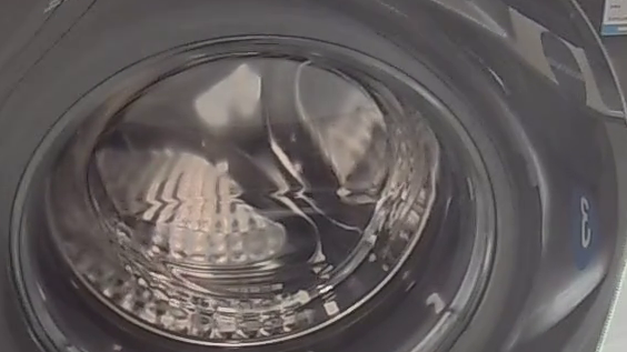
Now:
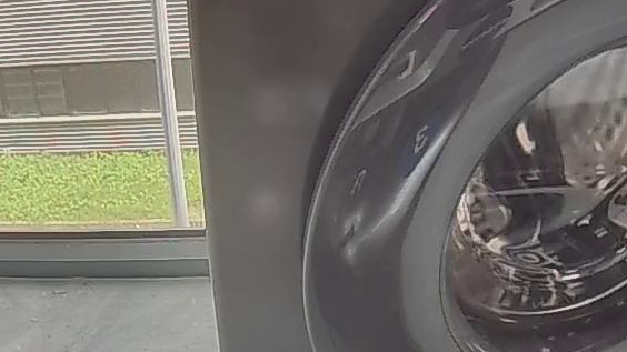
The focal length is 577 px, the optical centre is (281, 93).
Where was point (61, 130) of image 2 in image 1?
out of view
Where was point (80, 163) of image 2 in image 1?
out of view
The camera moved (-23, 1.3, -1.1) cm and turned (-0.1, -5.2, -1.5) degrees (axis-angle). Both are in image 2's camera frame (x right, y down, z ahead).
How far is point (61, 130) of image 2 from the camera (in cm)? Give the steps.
In image 1: out of view, so can't triangulate
Depth by eye ≈ 102.9 cm
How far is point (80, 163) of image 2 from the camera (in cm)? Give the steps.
In image 1: out of view, so can't triangulate
Depth by eye ≈ 105.3 cm
